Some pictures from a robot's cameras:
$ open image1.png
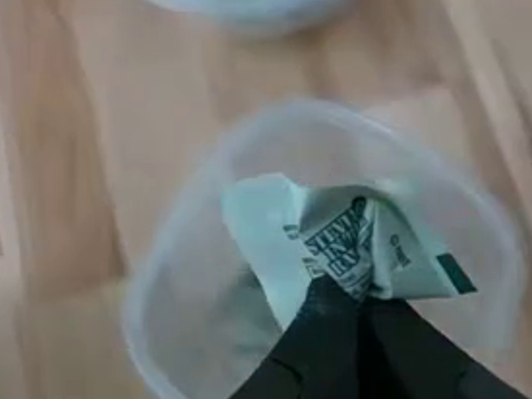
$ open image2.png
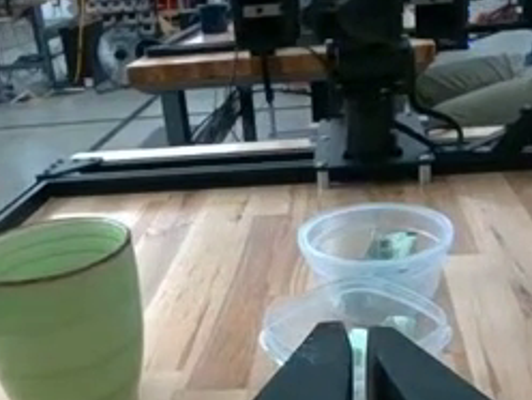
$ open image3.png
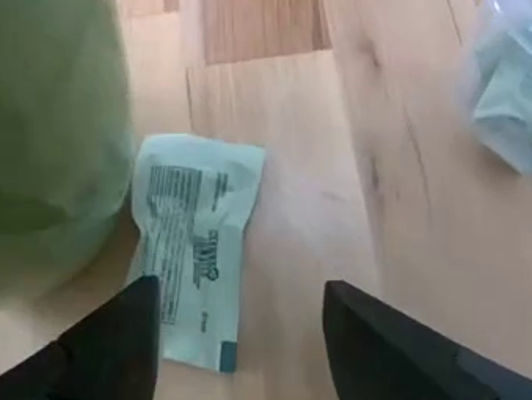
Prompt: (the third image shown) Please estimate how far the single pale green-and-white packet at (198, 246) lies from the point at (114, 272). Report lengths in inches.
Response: 0.9

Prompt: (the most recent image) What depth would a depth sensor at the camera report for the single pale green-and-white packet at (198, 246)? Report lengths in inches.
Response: 5.3

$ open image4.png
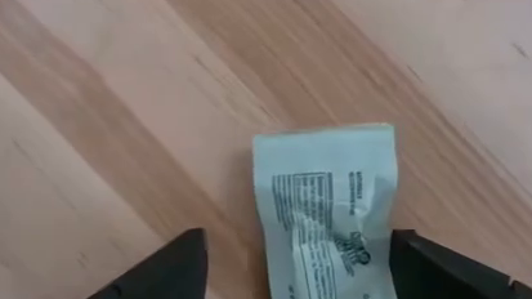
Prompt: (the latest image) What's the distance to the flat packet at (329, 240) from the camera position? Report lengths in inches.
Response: 3.8

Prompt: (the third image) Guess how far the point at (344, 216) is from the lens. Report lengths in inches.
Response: 5.6

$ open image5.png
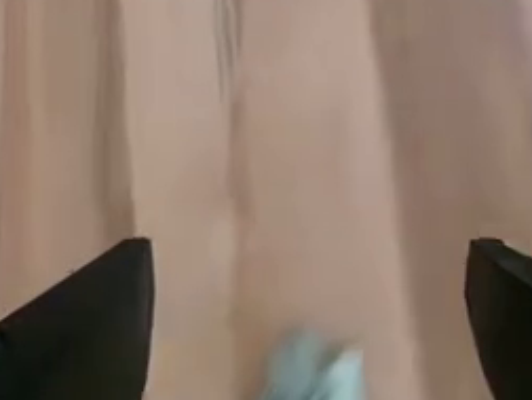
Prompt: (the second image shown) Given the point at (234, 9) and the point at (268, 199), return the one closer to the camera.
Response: point at (234, 9)

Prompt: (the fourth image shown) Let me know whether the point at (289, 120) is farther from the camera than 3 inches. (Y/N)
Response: Y

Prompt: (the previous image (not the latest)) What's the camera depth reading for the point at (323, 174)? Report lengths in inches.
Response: 3.7

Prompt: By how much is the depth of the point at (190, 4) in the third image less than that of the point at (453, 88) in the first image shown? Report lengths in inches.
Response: 1.9

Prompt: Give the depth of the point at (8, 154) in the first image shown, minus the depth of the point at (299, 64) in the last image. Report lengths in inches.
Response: 1.7

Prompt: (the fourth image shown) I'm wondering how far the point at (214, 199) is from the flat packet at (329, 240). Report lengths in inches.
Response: 1.1

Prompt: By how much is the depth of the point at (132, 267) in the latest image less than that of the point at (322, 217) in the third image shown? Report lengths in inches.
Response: 1.9

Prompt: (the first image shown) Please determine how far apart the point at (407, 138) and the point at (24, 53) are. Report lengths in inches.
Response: 6.0

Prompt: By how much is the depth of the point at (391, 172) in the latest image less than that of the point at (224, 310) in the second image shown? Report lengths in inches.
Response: 13.1

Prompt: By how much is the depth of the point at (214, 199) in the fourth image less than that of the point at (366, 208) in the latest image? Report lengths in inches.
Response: 3.5

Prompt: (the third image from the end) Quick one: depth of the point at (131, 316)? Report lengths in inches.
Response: 3.2

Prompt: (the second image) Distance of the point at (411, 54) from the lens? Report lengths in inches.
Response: 27.8

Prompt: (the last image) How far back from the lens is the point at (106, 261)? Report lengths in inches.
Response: 3.8

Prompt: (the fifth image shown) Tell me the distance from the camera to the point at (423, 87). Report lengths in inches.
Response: 7.2

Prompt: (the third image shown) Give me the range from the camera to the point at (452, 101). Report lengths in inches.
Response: 6.1

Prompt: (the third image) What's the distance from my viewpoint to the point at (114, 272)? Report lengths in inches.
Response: 5.3

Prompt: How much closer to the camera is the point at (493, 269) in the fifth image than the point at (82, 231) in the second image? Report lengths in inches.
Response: 12.1

